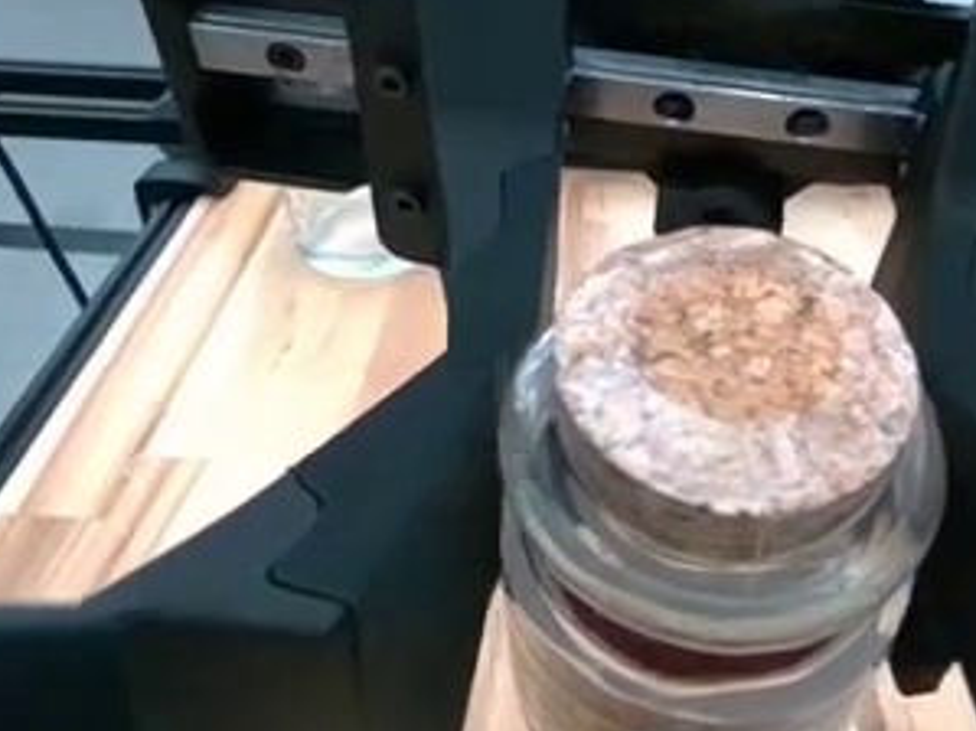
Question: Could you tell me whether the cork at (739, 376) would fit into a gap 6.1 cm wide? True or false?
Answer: true

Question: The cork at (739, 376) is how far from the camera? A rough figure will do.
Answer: I'd say 9 cm.

